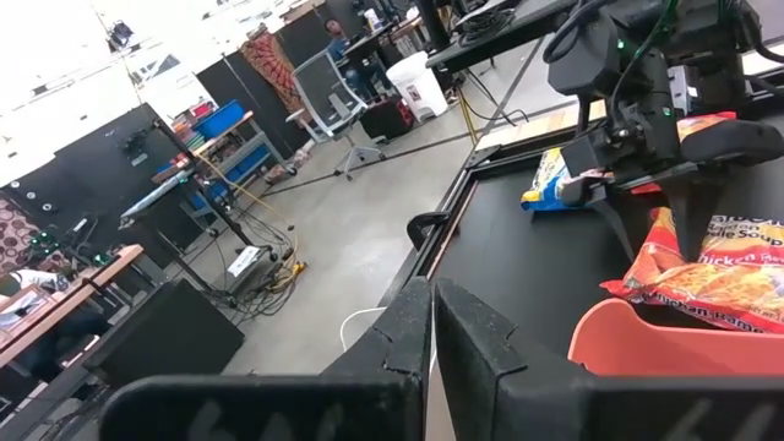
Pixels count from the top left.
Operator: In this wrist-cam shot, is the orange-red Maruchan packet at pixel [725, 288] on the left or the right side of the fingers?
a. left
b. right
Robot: b
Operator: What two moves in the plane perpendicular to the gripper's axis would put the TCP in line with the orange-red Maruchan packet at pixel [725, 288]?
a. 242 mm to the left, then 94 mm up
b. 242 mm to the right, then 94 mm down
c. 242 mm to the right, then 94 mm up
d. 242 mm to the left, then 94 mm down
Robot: b
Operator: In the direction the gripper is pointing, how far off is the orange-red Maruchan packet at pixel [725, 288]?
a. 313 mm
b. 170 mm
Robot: b
